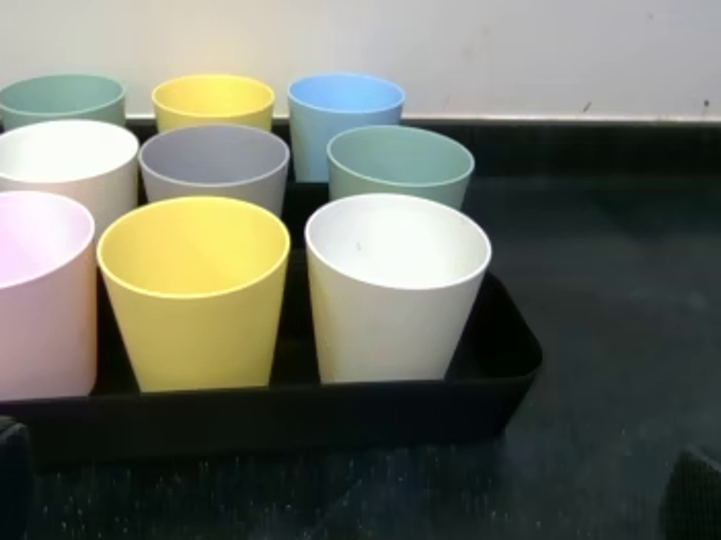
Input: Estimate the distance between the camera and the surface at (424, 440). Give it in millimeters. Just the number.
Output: 291
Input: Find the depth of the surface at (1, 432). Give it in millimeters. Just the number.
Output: 98
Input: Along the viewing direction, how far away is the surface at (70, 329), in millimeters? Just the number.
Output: 256
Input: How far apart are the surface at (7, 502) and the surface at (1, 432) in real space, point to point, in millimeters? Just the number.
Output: 11
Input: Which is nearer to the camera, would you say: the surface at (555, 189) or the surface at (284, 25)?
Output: surface at (284, 25)
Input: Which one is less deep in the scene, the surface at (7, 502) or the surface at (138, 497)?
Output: surface at (7, 502)
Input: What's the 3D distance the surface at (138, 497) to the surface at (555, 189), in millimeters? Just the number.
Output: 395
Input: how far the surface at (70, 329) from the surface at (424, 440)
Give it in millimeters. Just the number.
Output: 155
